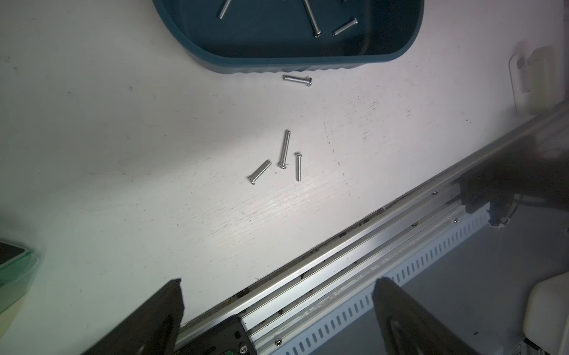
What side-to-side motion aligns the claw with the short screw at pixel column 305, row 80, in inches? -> 1.1 inches to the right.
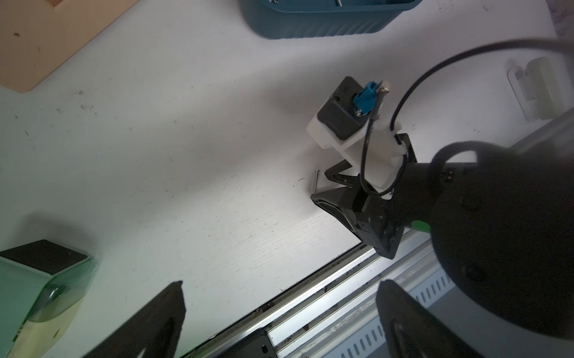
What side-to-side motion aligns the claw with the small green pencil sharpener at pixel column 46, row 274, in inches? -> 7.9 inches to the left.
